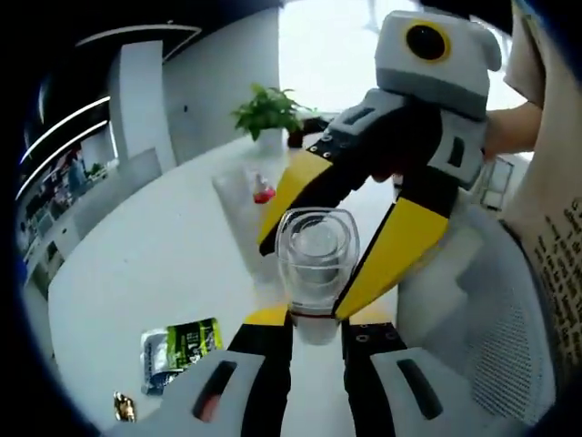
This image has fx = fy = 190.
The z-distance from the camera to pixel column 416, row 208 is 5.9cm.
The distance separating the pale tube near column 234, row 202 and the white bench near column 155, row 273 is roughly 28.6cm.
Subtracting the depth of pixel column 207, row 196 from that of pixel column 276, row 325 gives -47.4cm.
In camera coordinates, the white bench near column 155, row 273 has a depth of 29.5cm.
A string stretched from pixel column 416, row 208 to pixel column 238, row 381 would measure 8.3cm.
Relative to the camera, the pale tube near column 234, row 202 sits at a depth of 20.3cm.
